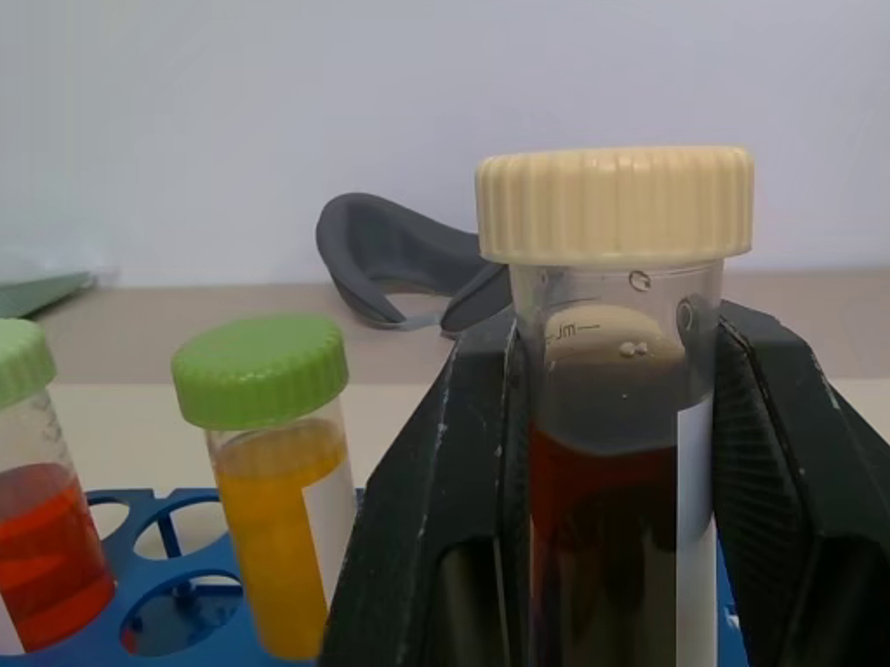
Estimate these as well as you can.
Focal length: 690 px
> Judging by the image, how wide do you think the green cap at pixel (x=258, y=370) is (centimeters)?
3.5 centimeters.
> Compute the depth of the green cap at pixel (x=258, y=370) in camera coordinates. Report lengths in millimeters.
142 millimeters.
